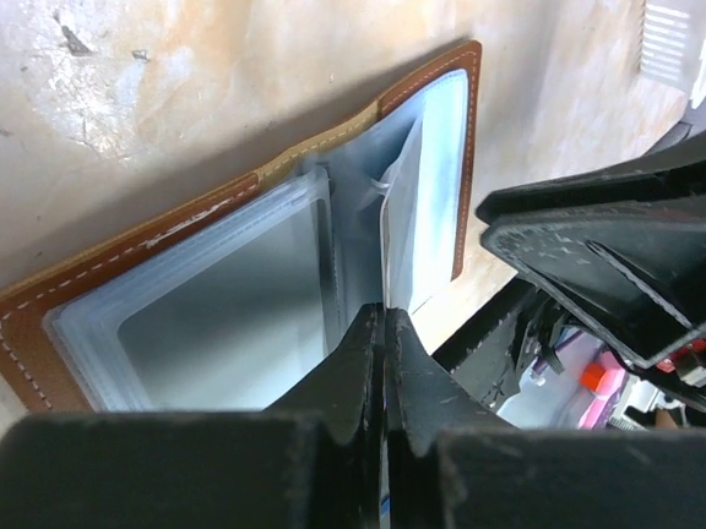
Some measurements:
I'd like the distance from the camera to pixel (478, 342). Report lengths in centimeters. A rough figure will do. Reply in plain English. Seen from the camera, pixel (478, 342) lies at a depth of 33 centimeters.
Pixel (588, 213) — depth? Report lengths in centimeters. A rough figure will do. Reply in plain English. The estimated depth of pixel (588, 213) from the camera is 17 centimeters.
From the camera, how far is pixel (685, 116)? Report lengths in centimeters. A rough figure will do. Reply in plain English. The distance between the lens and pixel (685, 116) is 55 centimeters.
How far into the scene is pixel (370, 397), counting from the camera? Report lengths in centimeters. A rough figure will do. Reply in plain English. The distance from the camera to pixel (370, 397) is 9 centimeters.
